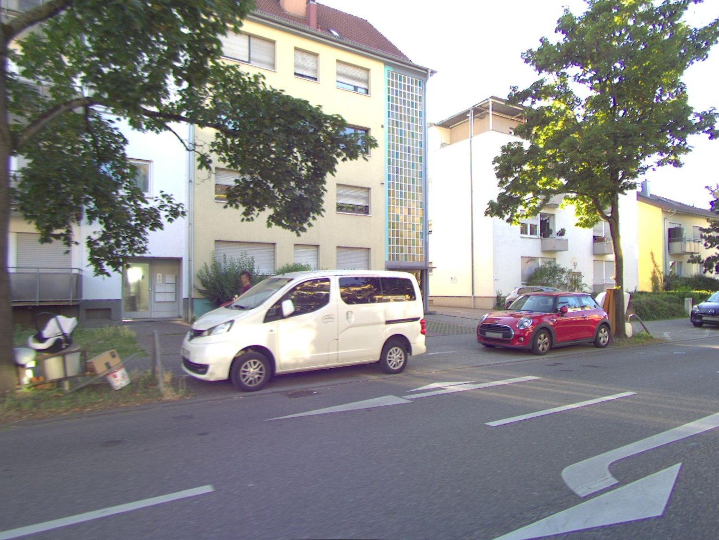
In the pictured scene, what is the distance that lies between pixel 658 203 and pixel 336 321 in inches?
1552

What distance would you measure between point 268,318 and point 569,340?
9070 millimetres

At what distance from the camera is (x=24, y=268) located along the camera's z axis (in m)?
13.9

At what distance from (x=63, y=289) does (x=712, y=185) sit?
42.7 m

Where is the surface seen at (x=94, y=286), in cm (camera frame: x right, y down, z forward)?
(-911, 55, 1489)

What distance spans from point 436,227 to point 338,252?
12.0m

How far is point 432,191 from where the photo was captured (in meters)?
30.8

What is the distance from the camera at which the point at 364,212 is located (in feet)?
68.6

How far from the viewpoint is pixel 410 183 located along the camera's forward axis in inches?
926

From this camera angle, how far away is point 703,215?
123 feet

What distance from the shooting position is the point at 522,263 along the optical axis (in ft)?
93.1

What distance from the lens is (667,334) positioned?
14.0 m

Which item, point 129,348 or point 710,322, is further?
point 710,322

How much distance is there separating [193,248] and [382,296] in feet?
36.1

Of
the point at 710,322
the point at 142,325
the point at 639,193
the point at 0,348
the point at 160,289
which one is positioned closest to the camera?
the point at 0,348

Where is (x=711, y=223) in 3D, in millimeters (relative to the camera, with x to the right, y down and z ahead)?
(27416, -3496, 35608)

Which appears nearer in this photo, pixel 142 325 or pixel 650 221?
pixel 142 325

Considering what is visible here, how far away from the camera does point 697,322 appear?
1819 centimetres

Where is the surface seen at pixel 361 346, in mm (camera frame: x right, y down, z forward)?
(29, 1291, 7736)

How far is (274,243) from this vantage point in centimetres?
1842

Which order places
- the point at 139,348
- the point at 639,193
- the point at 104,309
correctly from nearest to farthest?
the point at 139,348
the point at 104,309
the point at 639,193

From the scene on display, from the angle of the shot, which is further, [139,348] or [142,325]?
[142,325]

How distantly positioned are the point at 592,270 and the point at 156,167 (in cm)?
2977
